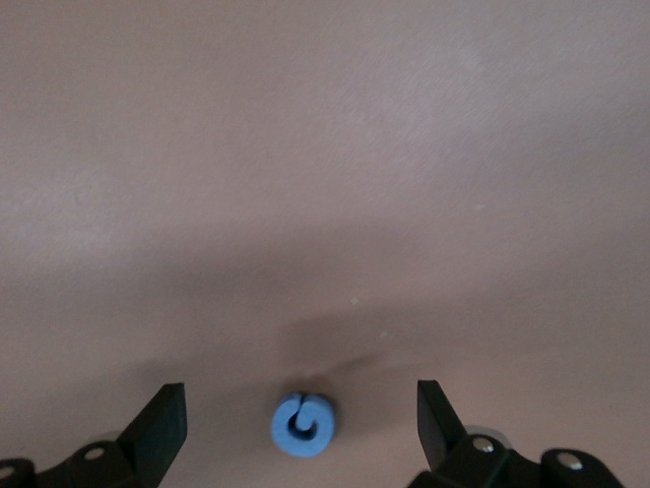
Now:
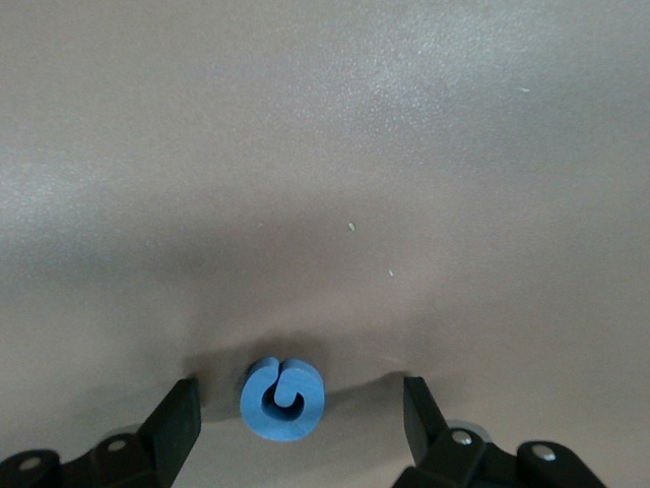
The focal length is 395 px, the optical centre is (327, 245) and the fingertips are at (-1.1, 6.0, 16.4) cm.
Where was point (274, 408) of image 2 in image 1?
[296, 431]
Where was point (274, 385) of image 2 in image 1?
[296, 414]
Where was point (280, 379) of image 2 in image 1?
[301, 410]
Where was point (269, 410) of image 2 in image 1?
[292, 432]
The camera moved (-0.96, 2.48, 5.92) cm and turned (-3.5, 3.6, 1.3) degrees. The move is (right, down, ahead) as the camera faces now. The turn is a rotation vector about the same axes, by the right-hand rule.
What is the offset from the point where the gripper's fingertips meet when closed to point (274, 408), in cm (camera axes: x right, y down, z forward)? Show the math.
Same point in image 1: (296, 431)
Lens distortion: small
With the camera's turn undone = (296, 431) rotated by (3.5, -3.6, -1.3) degrees = (276, 404)
Disparity in y = 404 − 408 = -4 px, too small to triangulate
Depth ≈ 14.6 cm
Right of the camera = (x − centre x) × depth / focal length = (274 − 327) × 14.6 / 395 = -2.0 cm
Down from the camera = (y − centre y) × depth / focal length = (408 − 245) × 14.6 / 395 = 6.0 cm
From the fingertips = (right, down, depth) − fingertips = (-2.0, 6.0, 14.6) − (-1.1, 6.0, 16.4) = (-0.9, 0.0, -1.8) cm
Between the fingers? yes
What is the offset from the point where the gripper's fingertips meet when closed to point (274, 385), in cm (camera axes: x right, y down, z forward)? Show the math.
Same point in image 1: (296, 414)
Lens distortion: small
With the camera's turn undone = (296, 414) rotated by (3.5, -3.6, -1.3) degrees = (275, 388)
Disparity in y = 388 − 385 = 3 px, too small to triangulate
Depth ≈ 14.5 cm
Right of the camera = (x − centre x) × depth / focal length = (274 − 327) × 14.5 / 395 = -1.9 cm
Down from the camera = (y − centre y) × depth / focal length = (385 − 245) × 14.5 / 395 = 5.1 cm
From the fingertips = (right, down, depth) − fingertips = (-1.9, 5.1, 14.5) − (-1.1, 6.0, 16.4) = (-0.8, -0.9, -1.9) cm
Between the fingers? maybe
